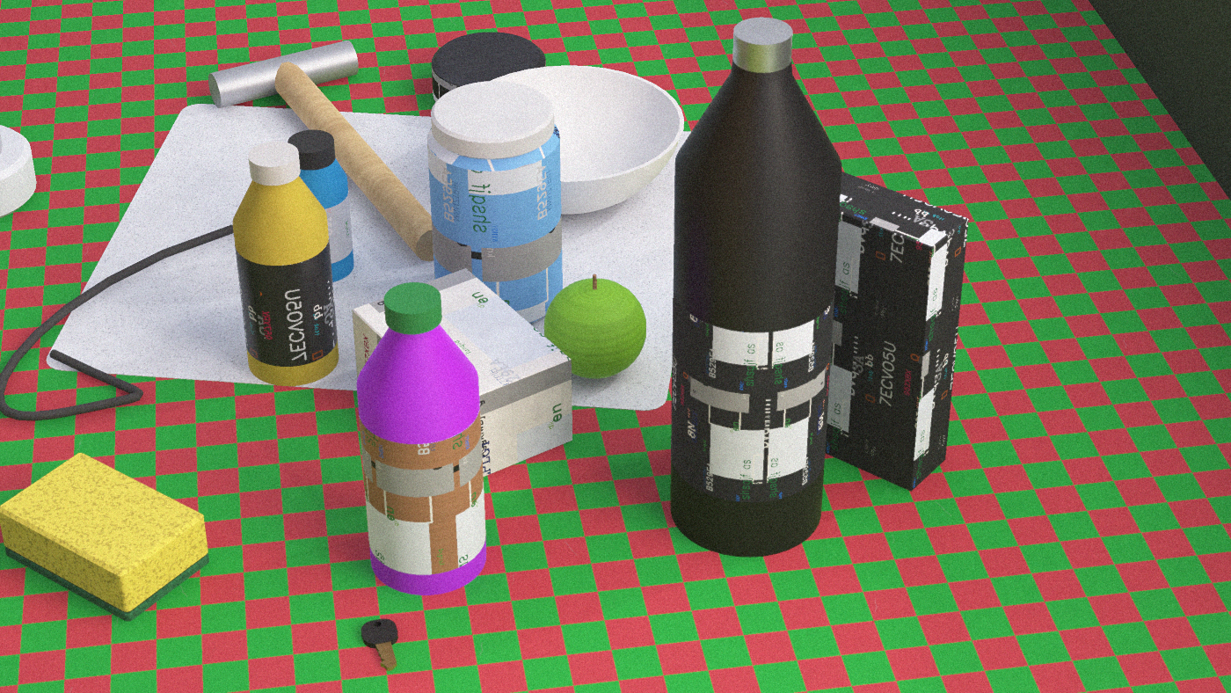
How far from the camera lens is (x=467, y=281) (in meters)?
1.473

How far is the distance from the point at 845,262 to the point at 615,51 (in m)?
0.549

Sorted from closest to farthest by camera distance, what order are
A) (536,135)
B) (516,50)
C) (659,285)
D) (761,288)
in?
1. (761,288)
2. (536,135)
3. (659,285)
4. (516,50)

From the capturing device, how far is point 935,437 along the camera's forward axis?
1.399m

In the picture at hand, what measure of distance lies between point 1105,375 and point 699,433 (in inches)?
12.53

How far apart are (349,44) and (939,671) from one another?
76.3 centimetres

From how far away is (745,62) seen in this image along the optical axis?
120.7cm

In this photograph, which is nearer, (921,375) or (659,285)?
(921,375)

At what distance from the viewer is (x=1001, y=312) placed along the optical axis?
1553mm

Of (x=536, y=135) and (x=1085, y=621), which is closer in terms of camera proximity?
(x=1085, y=621)

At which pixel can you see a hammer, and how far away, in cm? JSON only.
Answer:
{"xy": [324, 115], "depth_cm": 171.7}

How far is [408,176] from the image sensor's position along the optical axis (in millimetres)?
1695

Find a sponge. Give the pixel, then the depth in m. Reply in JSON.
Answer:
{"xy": [104, 536], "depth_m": 1.314}

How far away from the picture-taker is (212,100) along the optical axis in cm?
178.7

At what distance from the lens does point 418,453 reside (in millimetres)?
1269

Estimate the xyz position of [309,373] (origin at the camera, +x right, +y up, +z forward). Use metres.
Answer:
(-0.191, -0.017, 1.486)

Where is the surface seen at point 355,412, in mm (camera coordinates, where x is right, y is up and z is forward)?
(-160, -41, 1466)

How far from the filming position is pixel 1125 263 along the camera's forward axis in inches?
63.01

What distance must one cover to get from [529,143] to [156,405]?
28.2cm
